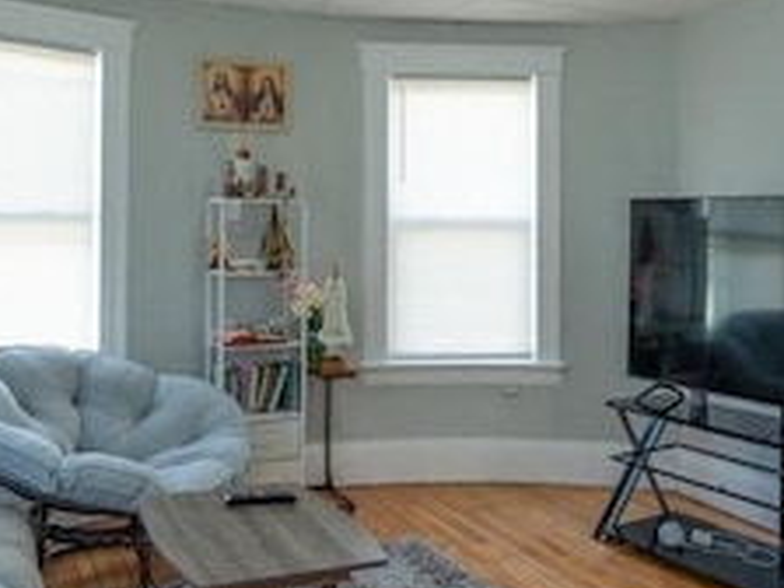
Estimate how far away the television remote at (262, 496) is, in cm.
237.3
